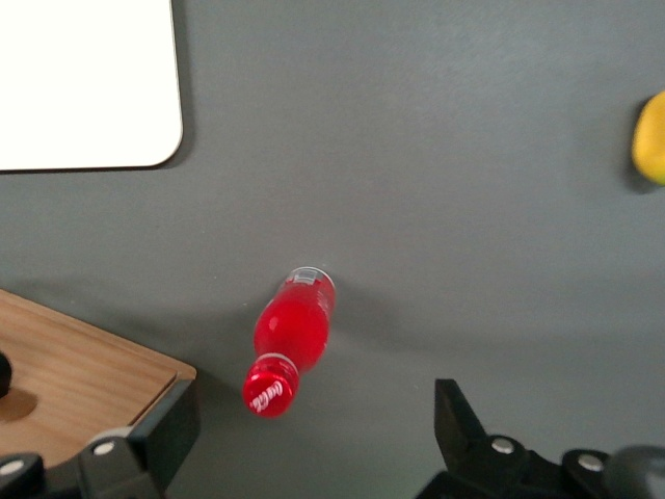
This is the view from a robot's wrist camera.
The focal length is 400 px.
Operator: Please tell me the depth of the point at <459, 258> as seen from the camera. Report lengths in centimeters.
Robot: 38.1 cm
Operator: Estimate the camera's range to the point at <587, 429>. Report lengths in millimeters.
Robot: 410 mm
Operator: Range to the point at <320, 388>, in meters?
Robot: 0.404 m
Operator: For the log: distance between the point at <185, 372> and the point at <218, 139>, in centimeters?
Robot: 21.3 cm
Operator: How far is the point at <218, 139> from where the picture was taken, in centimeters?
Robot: 36.4 cm
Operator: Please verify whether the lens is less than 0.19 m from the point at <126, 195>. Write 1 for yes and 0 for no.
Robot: 0
